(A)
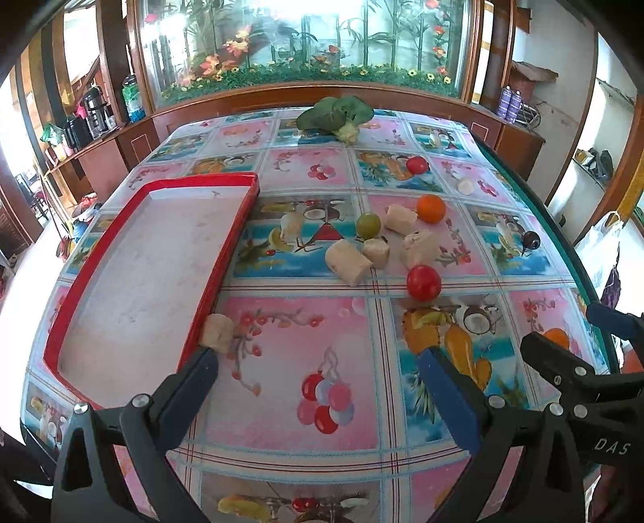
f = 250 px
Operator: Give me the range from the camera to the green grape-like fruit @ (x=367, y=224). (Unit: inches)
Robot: Approx. 9.3in.
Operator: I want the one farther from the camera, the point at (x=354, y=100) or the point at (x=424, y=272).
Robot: The point at (x=354, y=100).
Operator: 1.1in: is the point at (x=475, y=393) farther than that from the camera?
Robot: Yes.
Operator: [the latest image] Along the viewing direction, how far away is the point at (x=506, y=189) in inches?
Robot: Approx. 13.3in.
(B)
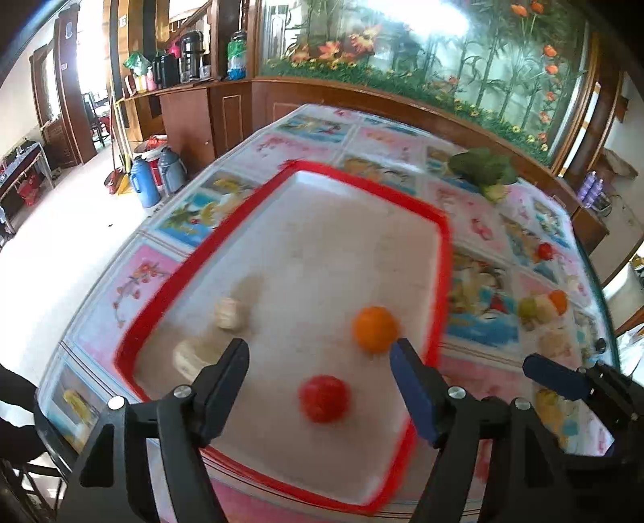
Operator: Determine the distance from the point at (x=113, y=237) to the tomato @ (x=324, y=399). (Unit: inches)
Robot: Approx. 66.2in.
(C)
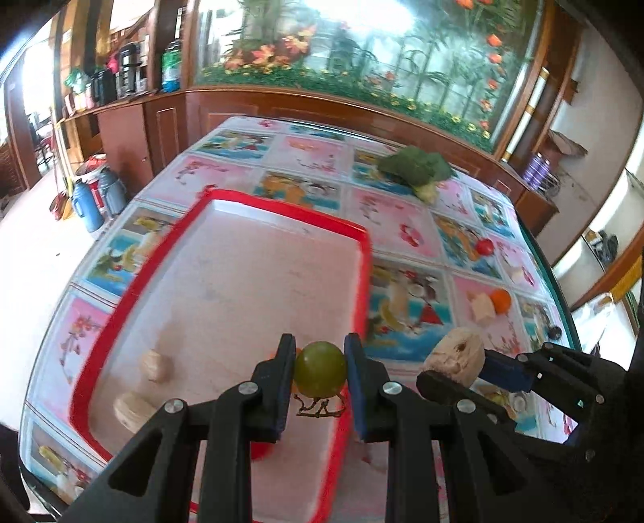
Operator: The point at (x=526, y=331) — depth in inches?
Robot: Approx. 10.5in.
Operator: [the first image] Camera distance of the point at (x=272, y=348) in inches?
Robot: Approx. 7.1in.
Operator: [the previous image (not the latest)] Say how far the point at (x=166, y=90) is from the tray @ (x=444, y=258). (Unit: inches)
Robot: Approx. 63.2in.
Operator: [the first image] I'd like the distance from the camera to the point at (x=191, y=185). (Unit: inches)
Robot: Approx. 11.6in.
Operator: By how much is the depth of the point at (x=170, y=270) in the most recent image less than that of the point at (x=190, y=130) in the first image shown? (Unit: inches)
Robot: 10.3in.
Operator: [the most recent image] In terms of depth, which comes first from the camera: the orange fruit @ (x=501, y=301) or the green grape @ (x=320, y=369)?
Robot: The green grape.
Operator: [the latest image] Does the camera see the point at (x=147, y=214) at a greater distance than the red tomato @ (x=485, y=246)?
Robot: No.
